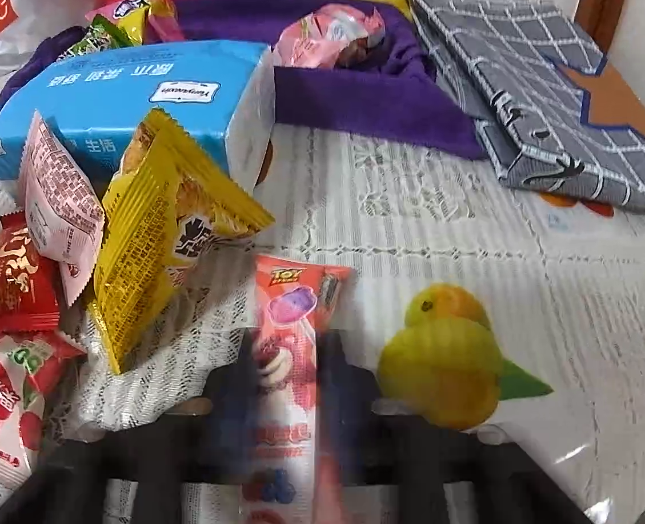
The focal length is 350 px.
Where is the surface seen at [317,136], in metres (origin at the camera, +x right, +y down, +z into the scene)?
(-0.002, -0.073, 0.197)

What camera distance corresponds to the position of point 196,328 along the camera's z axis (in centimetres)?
12.8

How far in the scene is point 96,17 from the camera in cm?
18.6

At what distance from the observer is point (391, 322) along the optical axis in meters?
0.14

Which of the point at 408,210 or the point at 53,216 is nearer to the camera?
the point at 53,216

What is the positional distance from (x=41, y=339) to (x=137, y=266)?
2.23 inches

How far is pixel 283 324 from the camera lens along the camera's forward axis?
0.351 ft

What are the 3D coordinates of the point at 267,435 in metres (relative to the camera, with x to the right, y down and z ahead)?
(-0.015, 0.049, 0.090)

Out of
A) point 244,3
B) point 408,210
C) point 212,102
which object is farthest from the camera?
point 244,3

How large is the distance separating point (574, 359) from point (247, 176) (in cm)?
17.4

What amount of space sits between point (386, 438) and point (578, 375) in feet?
0.38

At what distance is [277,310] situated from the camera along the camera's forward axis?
110mm

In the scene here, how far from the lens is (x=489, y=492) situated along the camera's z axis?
0.05 meters

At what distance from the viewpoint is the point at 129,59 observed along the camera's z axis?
13.6 cm

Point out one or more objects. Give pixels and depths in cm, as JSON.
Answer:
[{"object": "red packet", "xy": [17, 288], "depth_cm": 10.6}, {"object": "pale pink packet", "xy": [57, 199], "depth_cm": 9.8}, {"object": "blue tissue pack", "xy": [124, 102], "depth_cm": 11.6}, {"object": "pink Toy Story snack packet", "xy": [289, 393], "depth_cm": 9.6}, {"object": "grey checked fabric box", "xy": [553, 90], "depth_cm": 24.0}, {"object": "yellow packet", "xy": [164, 234], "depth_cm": 10.3}]

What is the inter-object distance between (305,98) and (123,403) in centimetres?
17.9

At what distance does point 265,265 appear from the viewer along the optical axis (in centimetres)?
12.2

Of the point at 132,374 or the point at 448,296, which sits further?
the point at 448,296
